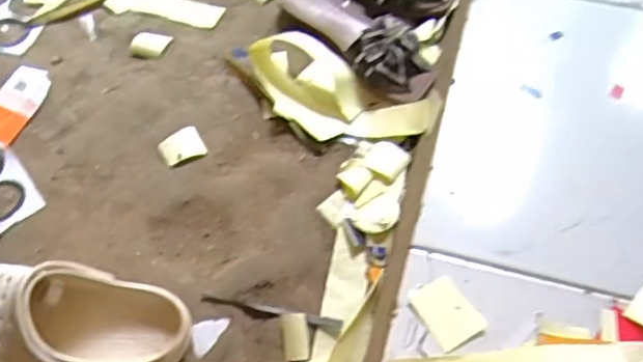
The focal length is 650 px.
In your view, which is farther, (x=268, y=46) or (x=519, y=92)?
(x=268, y=46)

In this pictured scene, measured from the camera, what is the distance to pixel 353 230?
71.7 centimetres

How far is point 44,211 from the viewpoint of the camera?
747 millimetres

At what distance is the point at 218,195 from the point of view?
0.74 m

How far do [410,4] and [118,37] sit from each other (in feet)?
1.30

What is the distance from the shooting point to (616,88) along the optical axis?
694 mm

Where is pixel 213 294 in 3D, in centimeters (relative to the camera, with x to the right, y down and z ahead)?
(-11.0, 11.5, 66.9)

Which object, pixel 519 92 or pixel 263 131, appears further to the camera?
pixel 263 131

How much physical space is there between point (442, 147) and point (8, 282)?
45.3cm

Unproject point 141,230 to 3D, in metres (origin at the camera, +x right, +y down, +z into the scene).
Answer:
(-0.197, 0.054, 0.721)

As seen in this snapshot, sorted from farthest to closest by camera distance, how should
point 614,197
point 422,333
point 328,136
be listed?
point 328,136 > point 614,197 > point 422,333

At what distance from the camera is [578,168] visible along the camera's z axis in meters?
0.63

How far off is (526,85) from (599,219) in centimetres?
18.0

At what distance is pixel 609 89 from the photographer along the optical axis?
2.277 ft

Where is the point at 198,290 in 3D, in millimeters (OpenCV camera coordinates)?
(-125, 112, 669)

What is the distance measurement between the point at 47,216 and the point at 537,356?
21.20 inches

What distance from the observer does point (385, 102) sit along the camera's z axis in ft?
2.65

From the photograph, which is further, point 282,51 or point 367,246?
point 282,51

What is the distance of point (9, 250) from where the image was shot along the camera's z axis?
2.353 ft

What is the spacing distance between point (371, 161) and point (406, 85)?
11.4 cm

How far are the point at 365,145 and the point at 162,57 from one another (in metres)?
0.30

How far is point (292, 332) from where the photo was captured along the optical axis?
660mm

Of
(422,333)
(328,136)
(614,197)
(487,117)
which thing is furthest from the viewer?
(328,136)
